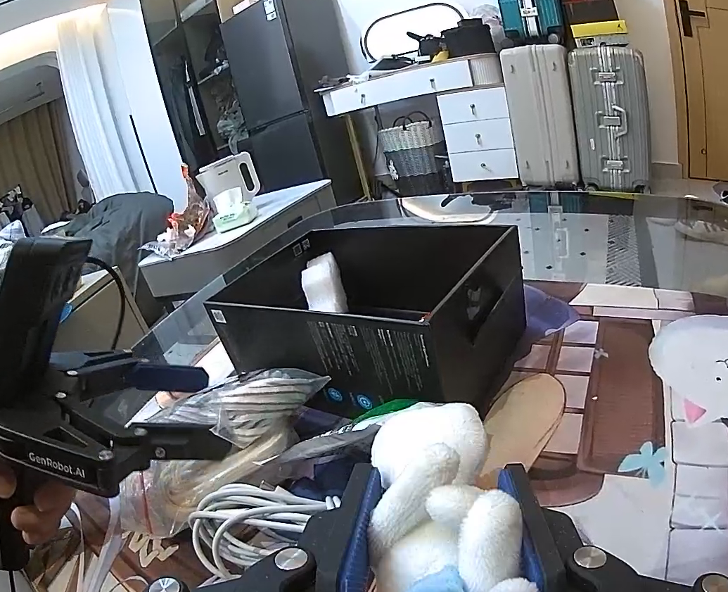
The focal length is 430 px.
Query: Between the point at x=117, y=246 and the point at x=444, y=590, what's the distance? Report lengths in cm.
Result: In the real scene, the point at x=117, y=246 and the point at x=444, y=590 are separated by 207.1 cm, point to point.
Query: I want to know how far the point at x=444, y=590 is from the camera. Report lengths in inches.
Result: The camera sees the point at x=444, y=590 at a depth of 2.5 in.
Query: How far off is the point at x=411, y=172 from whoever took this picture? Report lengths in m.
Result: The camera is separated from the point at x=411, y=172 by 2.312 m.
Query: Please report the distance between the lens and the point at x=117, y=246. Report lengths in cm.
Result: The range from the camera to the point at x=117, y=246 is 175.2 cm.
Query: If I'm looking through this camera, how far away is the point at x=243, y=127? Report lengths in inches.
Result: Relative to the camera, the point at x=243, y=127 sits at a depth of 103.9 in.
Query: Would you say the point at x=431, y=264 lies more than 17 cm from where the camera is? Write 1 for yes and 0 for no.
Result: 1
